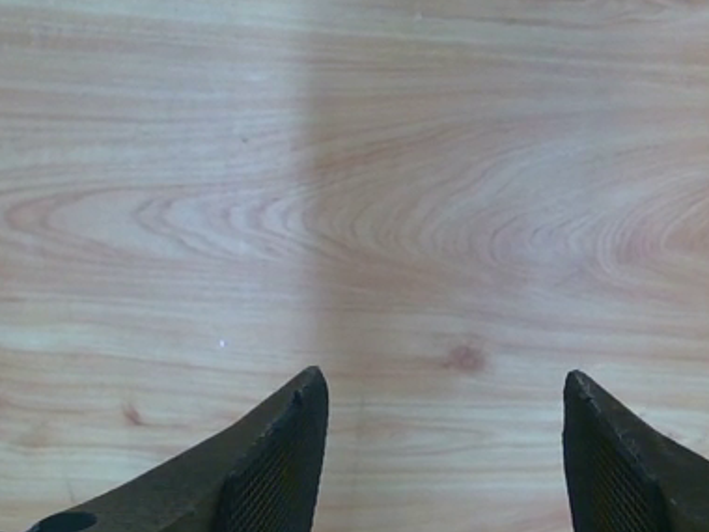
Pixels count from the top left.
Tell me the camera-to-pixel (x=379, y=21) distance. Estimated at 25.1 cm.
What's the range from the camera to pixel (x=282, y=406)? Roughly 12.4 cm from the viewpoint.
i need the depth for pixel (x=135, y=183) Depth: 26.6 cm.
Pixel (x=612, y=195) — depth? 27.0 cm.
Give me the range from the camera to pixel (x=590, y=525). It's about 11.3 cm away.
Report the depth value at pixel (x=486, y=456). Close to 30.1 cm.
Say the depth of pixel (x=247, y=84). 25.7 cm.
